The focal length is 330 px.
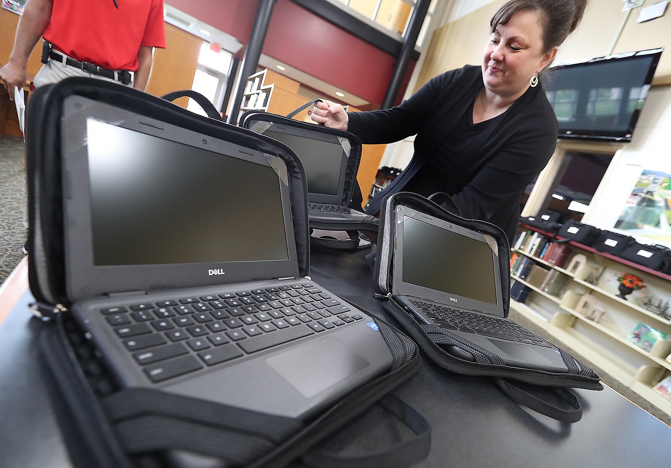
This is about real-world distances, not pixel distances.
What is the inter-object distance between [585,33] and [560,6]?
3.75 m

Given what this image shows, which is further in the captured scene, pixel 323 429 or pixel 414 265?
pixel 414 265

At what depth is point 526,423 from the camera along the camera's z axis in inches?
17.5

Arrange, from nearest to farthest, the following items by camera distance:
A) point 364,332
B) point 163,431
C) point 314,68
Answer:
point 163,431 < point 364,332 < point 314,68

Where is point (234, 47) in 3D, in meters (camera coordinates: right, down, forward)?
(-1.65, -3.02, 5.41)

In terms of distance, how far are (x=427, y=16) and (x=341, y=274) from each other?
7.15 metres

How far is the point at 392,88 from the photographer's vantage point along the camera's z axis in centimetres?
584

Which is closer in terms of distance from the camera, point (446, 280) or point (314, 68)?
point (446, 280)

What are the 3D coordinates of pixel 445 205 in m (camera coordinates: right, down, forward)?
(0.32, -0.08, 0.96)

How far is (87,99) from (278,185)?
0.28 meters

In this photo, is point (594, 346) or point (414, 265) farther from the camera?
point (594, 346)

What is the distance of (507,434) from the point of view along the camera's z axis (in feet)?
1.35

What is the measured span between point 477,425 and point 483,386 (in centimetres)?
10

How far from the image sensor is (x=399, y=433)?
1.13 feet

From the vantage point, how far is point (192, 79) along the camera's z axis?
4.73 meters

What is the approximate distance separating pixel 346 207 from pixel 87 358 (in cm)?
90

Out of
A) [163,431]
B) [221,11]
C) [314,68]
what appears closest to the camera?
[163,431]

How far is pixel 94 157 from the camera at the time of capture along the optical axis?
0.35 m

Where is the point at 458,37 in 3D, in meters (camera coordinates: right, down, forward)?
(2.04, -3.25, 5.53)

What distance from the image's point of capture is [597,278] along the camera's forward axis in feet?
9.98

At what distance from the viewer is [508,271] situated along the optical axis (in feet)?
2.66

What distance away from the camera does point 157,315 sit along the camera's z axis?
0.33m

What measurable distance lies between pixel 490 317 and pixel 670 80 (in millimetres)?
3384
